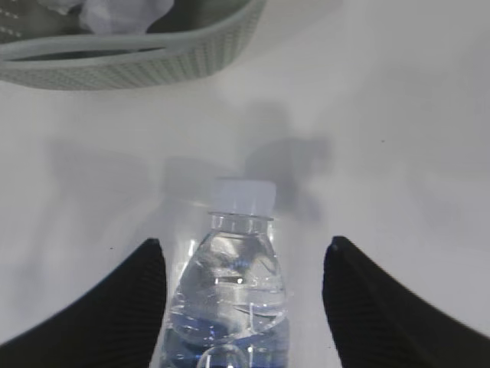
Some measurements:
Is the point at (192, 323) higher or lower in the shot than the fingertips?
lower
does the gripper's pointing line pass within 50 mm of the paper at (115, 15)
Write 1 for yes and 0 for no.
0
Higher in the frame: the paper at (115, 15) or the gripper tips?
the paper at (115, 15)
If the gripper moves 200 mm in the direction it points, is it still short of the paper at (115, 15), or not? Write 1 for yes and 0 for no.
0
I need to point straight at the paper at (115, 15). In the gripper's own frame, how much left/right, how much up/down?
59 mm to the left, 65 mm up
